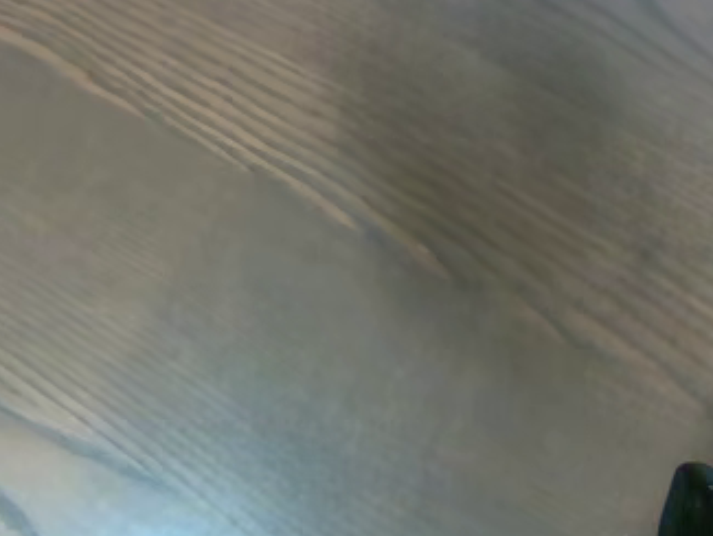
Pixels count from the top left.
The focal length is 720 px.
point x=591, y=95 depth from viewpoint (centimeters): 46
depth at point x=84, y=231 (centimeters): 42
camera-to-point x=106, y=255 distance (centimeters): 42
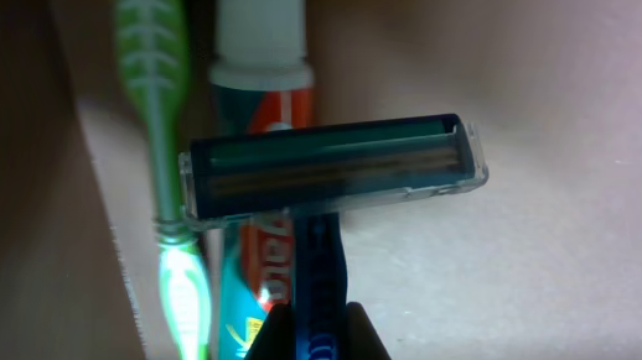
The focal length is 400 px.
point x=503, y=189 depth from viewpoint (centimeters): 11
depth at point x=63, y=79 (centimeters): 10
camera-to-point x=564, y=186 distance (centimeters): 11
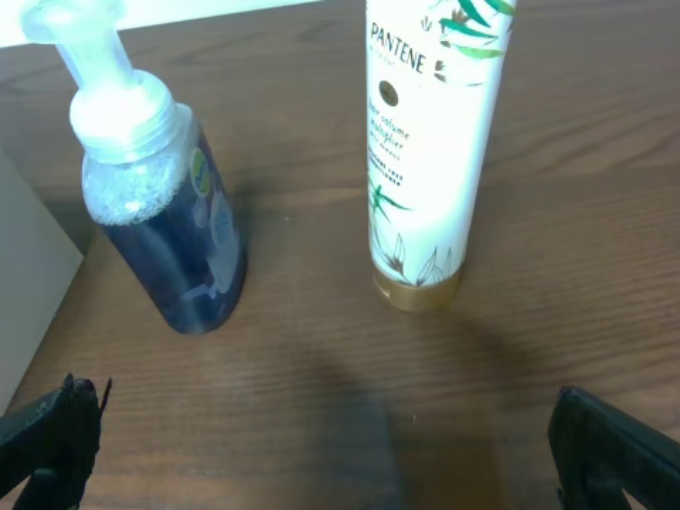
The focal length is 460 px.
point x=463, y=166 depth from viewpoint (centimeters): 18
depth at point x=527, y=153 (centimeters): 33
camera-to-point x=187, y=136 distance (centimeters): 20
